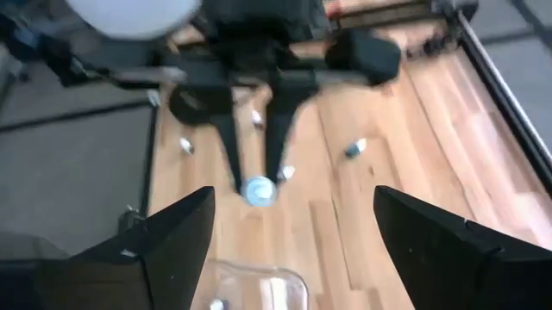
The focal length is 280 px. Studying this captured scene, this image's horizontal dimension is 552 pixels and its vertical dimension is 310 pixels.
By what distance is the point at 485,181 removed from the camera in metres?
0.500

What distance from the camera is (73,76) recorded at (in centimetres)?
72.4

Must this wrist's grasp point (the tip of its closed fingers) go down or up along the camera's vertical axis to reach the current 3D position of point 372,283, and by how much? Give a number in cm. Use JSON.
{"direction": "down", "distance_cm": 19.3}

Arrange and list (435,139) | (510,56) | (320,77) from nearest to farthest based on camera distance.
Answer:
(320,77), (435,139), (510,56)

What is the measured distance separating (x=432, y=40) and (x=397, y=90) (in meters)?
0.150

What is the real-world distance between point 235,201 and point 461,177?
42.4cm

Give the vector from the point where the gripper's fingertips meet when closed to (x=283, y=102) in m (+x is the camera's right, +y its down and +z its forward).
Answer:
(-0.005, -0.050, 0.064)

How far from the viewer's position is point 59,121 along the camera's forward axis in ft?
6.008

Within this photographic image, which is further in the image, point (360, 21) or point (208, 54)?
point (360, 21)

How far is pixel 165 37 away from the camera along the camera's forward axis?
1.446 feet

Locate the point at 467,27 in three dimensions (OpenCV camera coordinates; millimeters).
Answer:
(445, -291, 639)

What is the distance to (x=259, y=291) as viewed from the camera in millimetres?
469

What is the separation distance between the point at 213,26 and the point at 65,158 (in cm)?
196.4

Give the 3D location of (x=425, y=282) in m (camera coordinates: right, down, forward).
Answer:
(0.044, 0.038, 0.082)

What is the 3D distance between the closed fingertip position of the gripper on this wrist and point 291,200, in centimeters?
43.1

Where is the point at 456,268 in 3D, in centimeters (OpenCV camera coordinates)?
(4.6, 2.9, 7.0)

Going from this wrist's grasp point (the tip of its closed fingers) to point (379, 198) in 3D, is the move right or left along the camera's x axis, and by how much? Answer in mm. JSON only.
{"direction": "right", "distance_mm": 31}

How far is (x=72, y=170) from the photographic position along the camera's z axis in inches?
64.44

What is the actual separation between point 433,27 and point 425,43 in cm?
8.0

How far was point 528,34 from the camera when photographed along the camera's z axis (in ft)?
5.372

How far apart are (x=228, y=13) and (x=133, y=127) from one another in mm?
1778

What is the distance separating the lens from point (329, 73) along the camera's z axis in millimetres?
186

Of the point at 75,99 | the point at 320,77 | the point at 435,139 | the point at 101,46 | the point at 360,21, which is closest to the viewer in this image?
the point at 101,46

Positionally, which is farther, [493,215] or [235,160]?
[493,215]

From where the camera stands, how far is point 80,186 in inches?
62.12

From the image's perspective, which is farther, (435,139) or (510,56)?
(510,56)

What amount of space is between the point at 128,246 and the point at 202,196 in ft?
0.111
